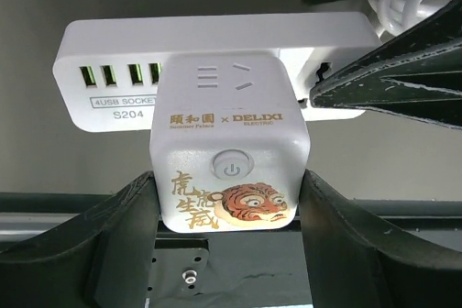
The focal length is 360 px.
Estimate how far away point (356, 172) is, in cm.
32.2
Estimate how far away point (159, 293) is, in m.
0.343
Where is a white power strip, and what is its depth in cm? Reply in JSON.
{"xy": [110, 60], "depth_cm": 16.2}
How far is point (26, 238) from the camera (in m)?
0.284
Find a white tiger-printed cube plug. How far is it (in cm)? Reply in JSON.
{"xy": [231, 137], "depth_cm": 12.4}
